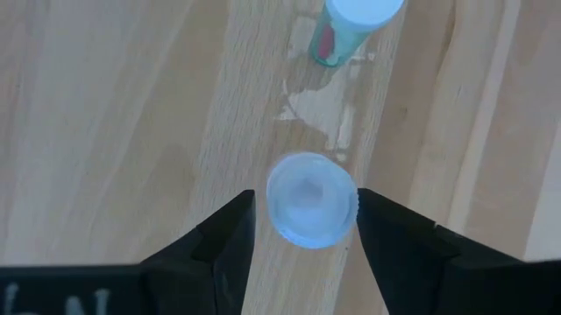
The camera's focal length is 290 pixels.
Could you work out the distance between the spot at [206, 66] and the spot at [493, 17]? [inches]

8.0 in

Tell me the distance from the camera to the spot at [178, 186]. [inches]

6.2 in

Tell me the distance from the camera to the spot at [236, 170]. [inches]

6.2 in

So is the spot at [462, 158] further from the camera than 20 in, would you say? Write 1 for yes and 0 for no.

0

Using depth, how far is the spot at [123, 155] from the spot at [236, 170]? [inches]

2.5 in

